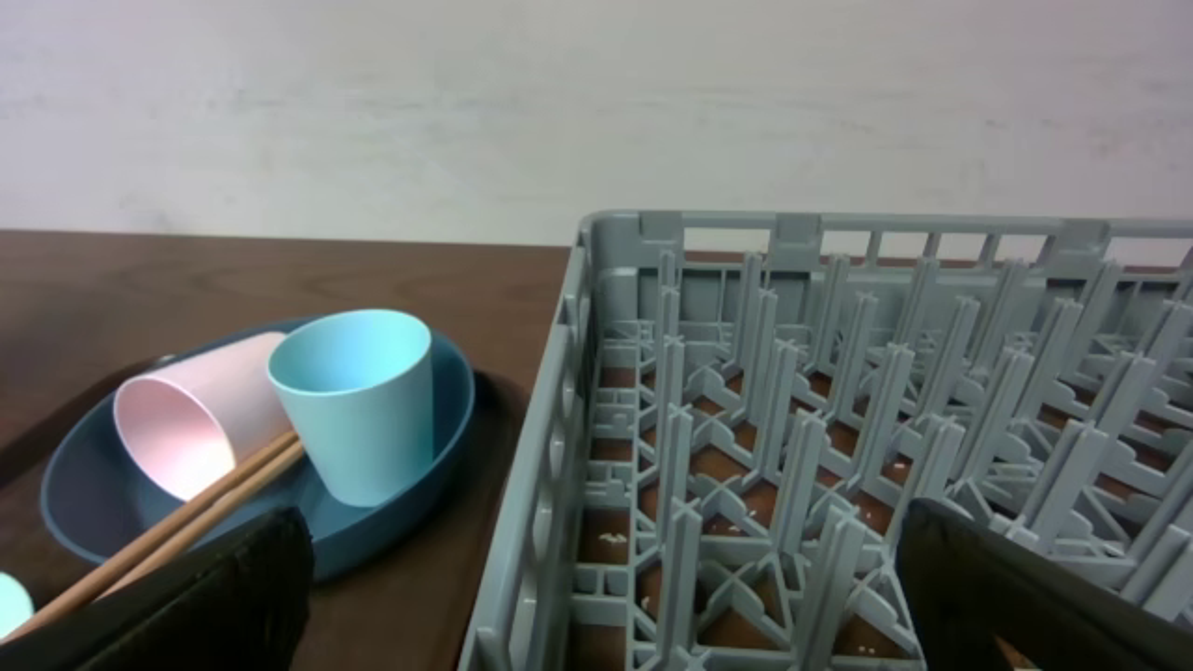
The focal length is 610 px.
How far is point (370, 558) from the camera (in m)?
0.278
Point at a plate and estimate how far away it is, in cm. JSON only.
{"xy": [105, 502], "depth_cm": 29.3}
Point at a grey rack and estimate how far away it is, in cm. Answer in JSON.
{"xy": [759, 494], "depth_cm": 32.1}
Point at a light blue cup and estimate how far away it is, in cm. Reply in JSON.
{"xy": [349, 364], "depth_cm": 31.6}
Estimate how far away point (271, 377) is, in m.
0.264
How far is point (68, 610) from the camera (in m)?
0.207
